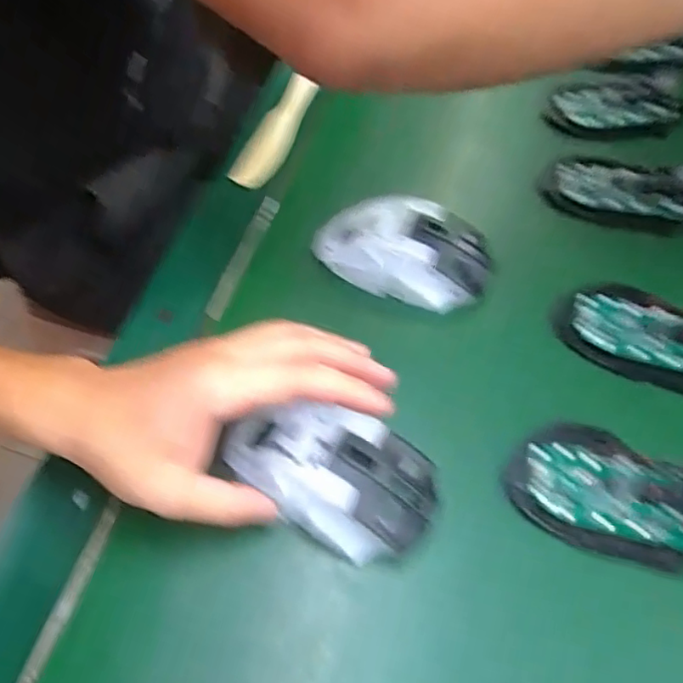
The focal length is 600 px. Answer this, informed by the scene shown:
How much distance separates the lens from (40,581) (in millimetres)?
275

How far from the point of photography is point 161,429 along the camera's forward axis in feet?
0.824

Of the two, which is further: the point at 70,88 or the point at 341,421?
the point at 70,88

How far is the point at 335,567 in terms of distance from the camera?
298 millimetres

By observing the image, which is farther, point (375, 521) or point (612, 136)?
point (612, 136)

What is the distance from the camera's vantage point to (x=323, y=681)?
26.6 centimetres

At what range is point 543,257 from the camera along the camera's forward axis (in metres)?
0.480

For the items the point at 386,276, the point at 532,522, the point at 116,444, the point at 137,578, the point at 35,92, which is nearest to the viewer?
the point at 116,444

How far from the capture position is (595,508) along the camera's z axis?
328 mm

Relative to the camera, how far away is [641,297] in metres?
0.420

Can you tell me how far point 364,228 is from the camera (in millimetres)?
416

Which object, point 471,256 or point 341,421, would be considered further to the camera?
point 471,256

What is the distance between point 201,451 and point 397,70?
208 mm

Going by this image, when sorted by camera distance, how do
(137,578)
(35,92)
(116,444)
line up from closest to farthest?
(116,444)
(137,578)
(35,92)

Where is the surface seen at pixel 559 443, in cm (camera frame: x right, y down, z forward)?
(11.9, 5.8, 35.0)

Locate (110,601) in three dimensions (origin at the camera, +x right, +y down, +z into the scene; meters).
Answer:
(-0.117, 0.132, 0.277)

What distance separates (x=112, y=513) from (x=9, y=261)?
1.585 feet

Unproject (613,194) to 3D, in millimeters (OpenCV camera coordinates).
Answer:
(195, -104, 488)

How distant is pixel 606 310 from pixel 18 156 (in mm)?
518

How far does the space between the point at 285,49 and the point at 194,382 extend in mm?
180

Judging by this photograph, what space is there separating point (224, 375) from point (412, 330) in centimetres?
27.9

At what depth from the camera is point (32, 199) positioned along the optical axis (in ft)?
1.887

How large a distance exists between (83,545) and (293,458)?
0.120 metres
